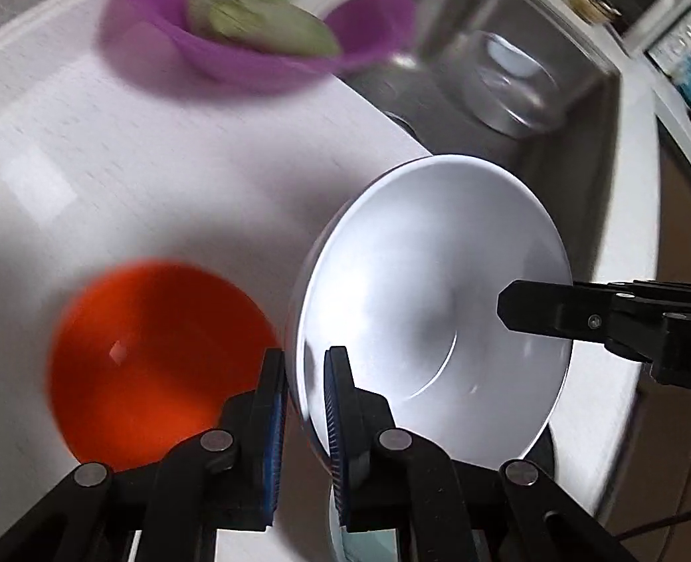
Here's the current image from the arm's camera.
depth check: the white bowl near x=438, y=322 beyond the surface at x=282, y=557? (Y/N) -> N
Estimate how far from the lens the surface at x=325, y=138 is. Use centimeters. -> ~31.9 centimeters
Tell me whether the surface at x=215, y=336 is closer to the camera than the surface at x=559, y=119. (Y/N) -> Y
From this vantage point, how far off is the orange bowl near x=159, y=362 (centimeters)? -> ~21.5 centimeters
